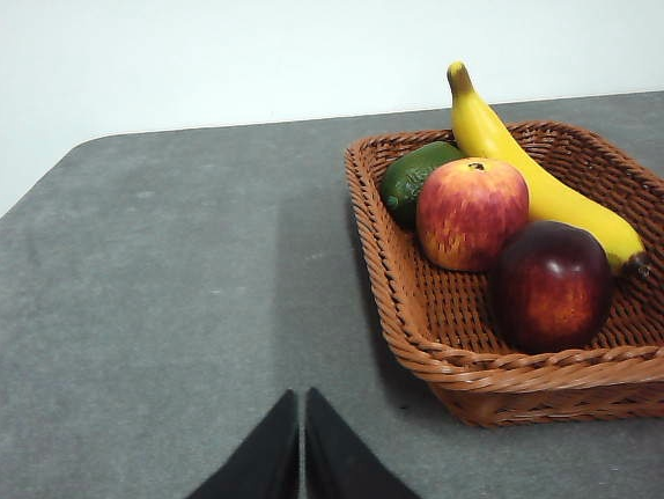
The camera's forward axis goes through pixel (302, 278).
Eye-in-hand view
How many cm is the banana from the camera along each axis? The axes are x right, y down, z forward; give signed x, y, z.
[13.3, -10.9, 39.3]
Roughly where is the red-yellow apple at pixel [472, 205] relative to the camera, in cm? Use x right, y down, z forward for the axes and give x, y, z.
[10.2, -4.4, 31.6]
